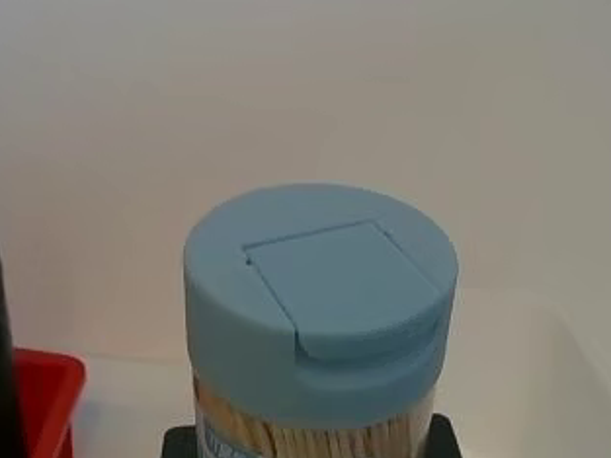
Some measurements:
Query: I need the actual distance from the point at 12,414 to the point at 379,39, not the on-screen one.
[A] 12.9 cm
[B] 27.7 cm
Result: [B]
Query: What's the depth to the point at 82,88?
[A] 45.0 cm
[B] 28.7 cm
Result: [A]
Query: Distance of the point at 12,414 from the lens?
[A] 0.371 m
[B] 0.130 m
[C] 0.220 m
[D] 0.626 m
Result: [A]
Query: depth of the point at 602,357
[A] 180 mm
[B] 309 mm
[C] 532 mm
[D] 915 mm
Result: [C]
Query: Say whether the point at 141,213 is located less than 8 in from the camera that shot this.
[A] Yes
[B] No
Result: [B]
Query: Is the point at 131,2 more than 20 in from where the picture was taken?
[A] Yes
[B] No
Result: [B]
